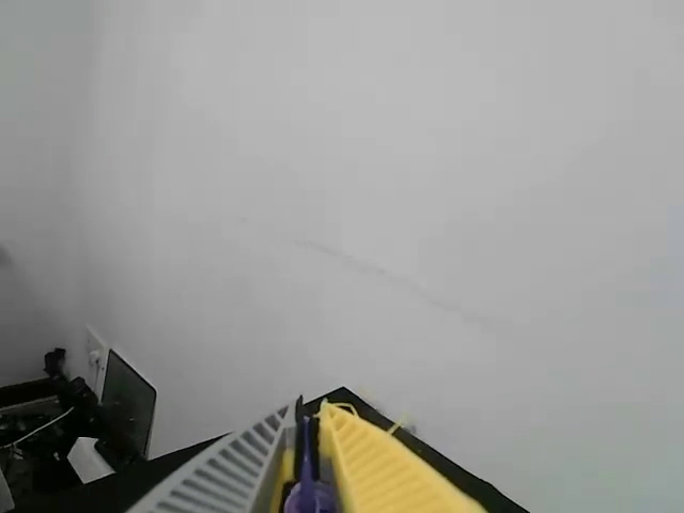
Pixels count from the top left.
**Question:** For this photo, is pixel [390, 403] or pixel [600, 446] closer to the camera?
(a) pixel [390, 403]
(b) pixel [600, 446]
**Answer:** b

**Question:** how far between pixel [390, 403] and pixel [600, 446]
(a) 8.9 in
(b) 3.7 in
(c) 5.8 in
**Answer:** c

